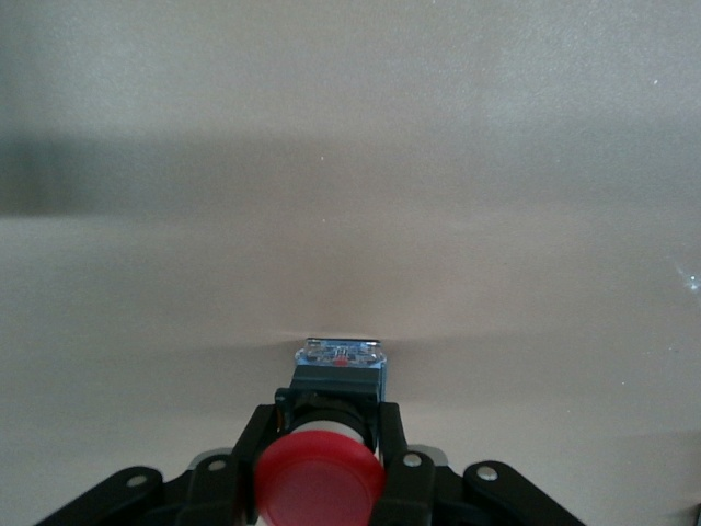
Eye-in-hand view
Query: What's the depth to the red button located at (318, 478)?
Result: 114 mm
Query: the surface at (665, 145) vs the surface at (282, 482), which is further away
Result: the surface at (665, 145)
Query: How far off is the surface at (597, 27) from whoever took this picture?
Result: 147 mm
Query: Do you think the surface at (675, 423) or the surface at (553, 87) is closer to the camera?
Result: the surface at (553, 87)
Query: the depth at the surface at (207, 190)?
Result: 161 mm
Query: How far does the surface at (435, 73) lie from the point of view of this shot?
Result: 150 mm
